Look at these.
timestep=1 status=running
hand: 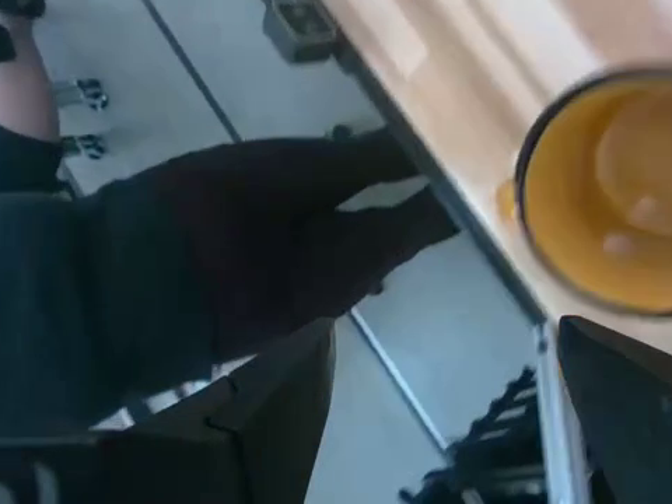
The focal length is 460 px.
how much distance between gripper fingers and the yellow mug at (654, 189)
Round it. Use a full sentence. The distance separating the yellow mug at (654, 189) from the fingertips is 0.22 metres.
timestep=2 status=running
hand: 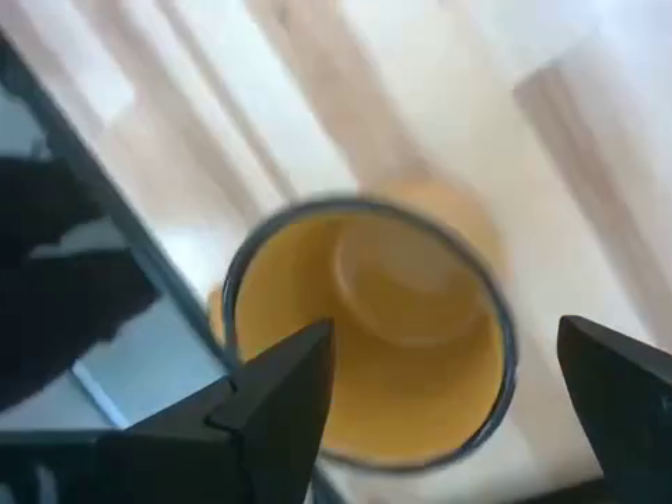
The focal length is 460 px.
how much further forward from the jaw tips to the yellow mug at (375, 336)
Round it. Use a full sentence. Along the tool axis, the yellow mug at (375, 336) sits beyond the tool tip by 0.13 metres.
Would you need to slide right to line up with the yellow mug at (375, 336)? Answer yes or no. no
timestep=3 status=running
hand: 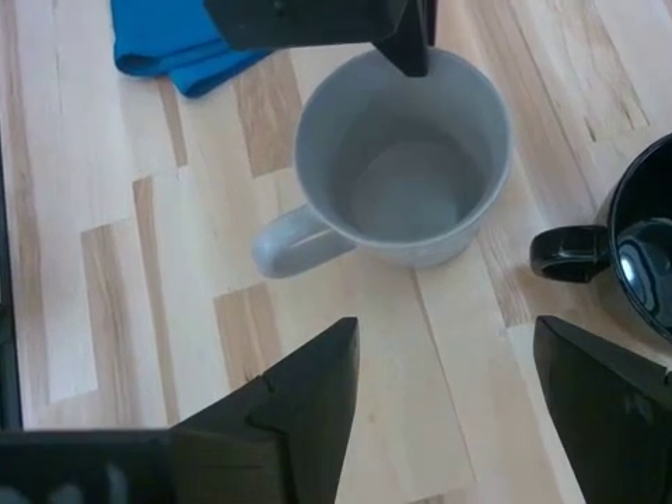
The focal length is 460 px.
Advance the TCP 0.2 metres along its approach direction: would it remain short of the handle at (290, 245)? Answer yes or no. no
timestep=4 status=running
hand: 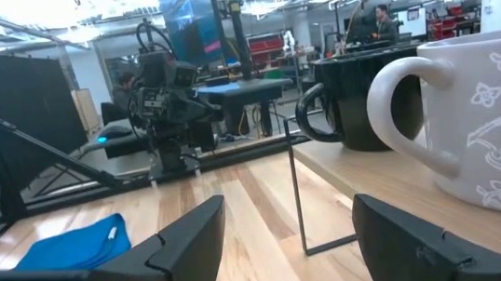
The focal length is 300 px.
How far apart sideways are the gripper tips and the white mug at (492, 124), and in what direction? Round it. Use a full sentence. The sideways correction needed to align the end effector with the white mug at (492, 124) is 0.10 metres to the right.
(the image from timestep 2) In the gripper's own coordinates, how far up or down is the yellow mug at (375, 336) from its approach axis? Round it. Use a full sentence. From the hand camera's perspective, the yellow mug at (375, 336) is offset from the gripper centerline by 0.08 metres down.
